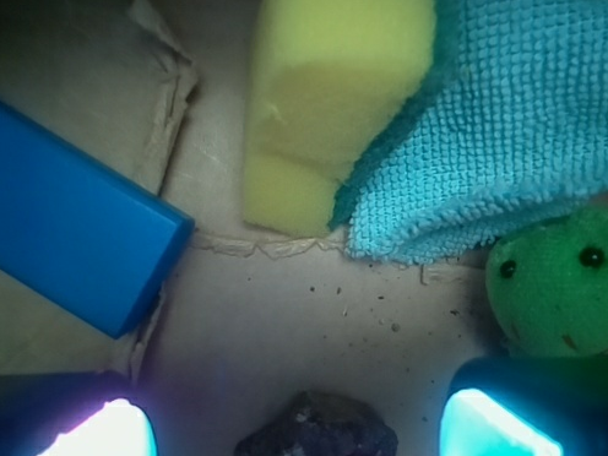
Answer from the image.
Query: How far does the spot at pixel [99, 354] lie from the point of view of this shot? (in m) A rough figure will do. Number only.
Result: 0.10
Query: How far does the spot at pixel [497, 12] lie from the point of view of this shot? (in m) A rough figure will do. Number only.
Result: 0.07
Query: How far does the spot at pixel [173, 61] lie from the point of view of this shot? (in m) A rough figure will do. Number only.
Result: 0.10
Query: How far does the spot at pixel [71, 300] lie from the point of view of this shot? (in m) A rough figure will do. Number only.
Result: 0.08
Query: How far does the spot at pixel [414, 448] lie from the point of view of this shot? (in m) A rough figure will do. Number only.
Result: 0.12
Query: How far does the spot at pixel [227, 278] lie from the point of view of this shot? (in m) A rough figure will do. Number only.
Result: 0.11
